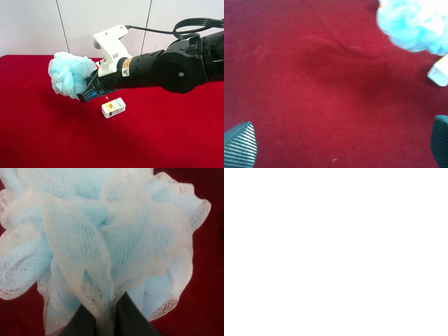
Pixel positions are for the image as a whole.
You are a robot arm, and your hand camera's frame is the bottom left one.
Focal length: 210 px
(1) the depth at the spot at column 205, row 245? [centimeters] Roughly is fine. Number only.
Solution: 34
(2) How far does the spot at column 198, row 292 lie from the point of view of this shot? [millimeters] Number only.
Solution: 303
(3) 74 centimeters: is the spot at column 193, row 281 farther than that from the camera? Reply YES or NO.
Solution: NO
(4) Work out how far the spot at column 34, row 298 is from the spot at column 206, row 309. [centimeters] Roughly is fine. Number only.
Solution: 24
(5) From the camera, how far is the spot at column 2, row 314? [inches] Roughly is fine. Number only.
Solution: 12
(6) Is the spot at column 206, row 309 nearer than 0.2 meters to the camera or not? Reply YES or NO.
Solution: NO
